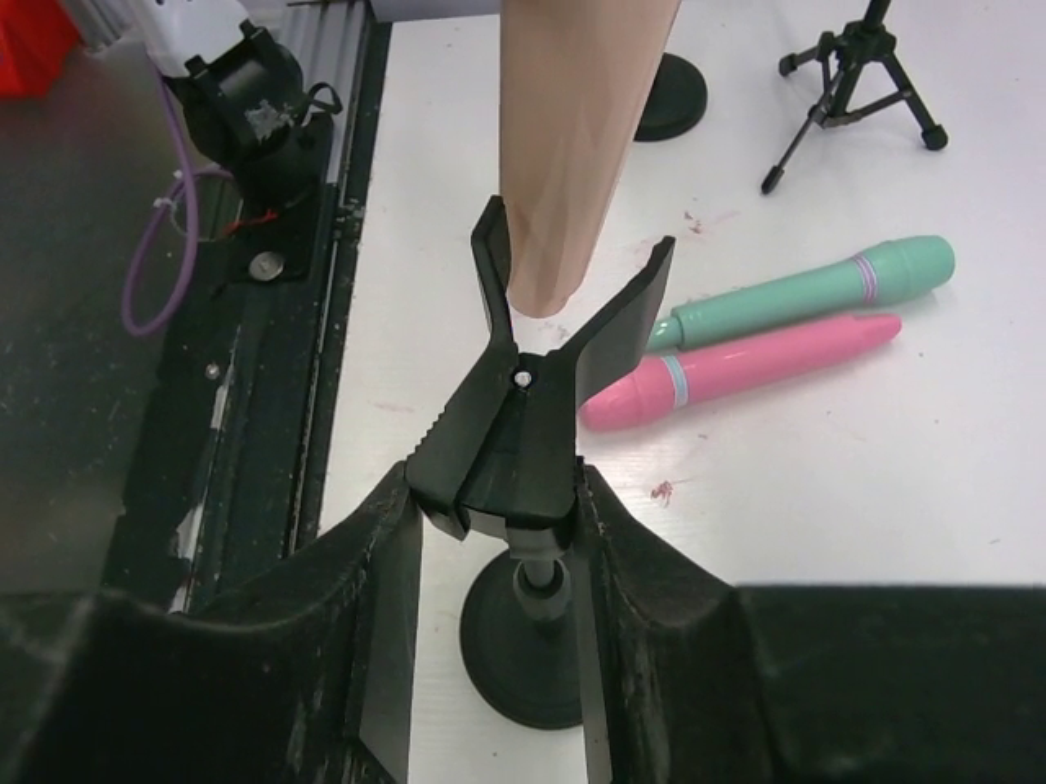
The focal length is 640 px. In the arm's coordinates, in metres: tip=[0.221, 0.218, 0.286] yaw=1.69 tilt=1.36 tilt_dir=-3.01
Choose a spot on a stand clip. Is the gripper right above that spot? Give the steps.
Stand clip: pixel (546, 422)
Spot straight below the gripper: (501, 480)
Offset right in the image ≈ 0.011 m
Offset up in the image ≈ 0.008 m
Image right, in the arm's axes = (cos(yaw), sin(yaw)) = (cos(1.69), sin(1.69)) = (-0.119, 0.993)
Image up, in the arm's axes = (-sin(yaw), cos(yaw)) = (-0.993, -0.119)
Move = offset right × image right + offset up × image up = 0.011 × (-0.119, 0.993) + 0.008 × (-0.993, -0.119) = (-0.009, 0.010) m
Goal = tip + move = (0.221, 0.218) + (-0.009, 0.010) = (0.212, 0.228) m
Length of the move = √((-0.009)² + 0.010²) = 0.013 m
Lined up (within 0.02 m)? 0.013 < 0.02, so yes
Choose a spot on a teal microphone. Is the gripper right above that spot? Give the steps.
Teal microphone: pixel (811, 288)
Spot straight below the gripper: (501, 480)
Offset right in the image ≈ 0.193 m
Offset up in the image ≈ 0.227 m
Image right, in the arm's axes = (cos(yaw), sin(yaw)) = (cos(1.69), sin(1.69)) = (-0.119, 0.993)
Image up, in the arm's axes = (-sin(yaw), cos(yaw)) = (-0.993, -0.119)
Move = offset right × image right + offset up × image up = 0.193 × (-0.119, 0.993) + 0.227 × (-0.993, -0.119) = (-0.248, 0.165) m
Goal = tip + move = (0.221, 0.218) + (-0.248, 0.165) = (-0.027, 0.383) m
Length of the move = √((-0.248)² + 0.165²) = 0.298 m
Lined up (within 0.02 m)? 0.298 ≥ 0.02, so no
